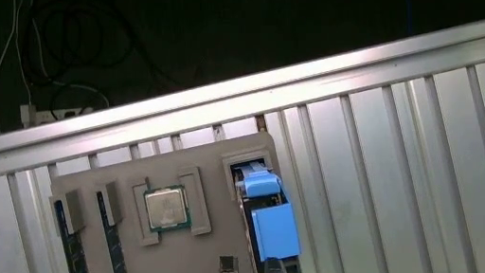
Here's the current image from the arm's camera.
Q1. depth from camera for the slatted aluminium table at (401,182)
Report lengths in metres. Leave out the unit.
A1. 0.344

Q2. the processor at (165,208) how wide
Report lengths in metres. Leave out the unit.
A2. 0.034

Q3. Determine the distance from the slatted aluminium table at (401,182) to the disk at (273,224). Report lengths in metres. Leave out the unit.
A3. 0.205

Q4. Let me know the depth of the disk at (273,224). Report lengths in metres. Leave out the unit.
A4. 0.190

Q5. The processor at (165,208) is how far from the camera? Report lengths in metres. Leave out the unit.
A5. 0.326

